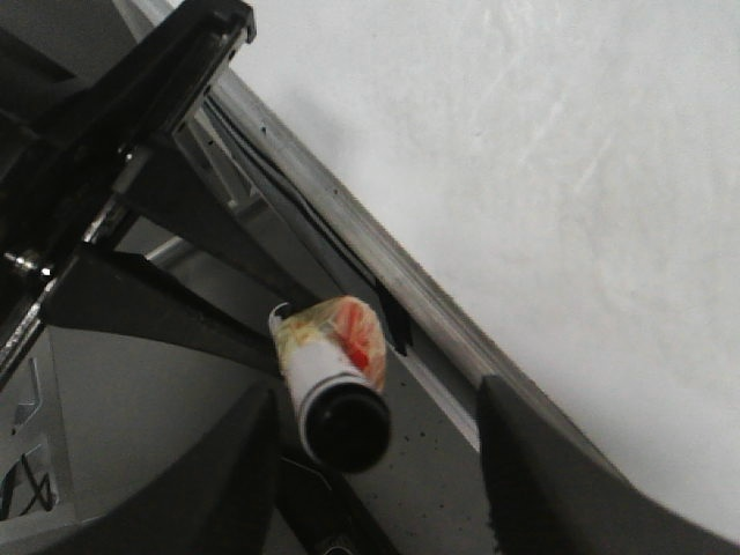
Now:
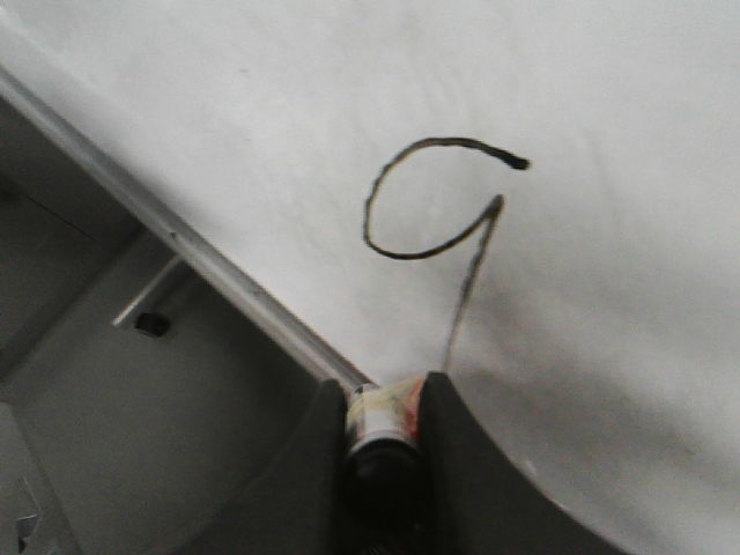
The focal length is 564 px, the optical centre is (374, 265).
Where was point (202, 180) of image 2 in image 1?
[311, 73]
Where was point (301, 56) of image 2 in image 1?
out of view
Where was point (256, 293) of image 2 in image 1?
[337, 190]
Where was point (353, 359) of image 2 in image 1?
[426, 261]
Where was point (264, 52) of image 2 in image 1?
out of view
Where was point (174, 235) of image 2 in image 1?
[264, 128]
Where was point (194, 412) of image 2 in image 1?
[187, 379]
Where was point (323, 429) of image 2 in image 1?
on the gripper
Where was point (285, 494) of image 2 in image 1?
on the gripper
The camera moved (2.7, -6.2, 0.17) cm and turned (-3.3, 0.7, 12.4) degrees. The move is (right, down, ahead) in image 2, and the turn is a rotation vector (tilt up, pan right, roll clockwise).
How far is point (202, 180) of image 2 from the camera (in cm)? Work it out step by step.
Match in image 1: (311, 73)
Lens distortion: small
Without the rotation = (311, 73) rotated by (3.3, -0.7, -12.4) degrees = (258, 55)
Shift in y = 55 − 180 = -125 px
Pixels from centre = 55 − 265 = -210 px
Depth = (focal length × move down − pixels from centre × move ahead) / shift = (564 × (-6.2) − (-210) × 0.17) / (-125) = (-3496.8 − (-35.7)) / (-125) = -3461.1 / (-125) = 27.7 cm
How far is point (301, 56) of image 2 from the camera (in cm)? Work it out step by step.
Match in image 1: out of view, so can't triangulate
Depth by eye ≈ 21.1 cm
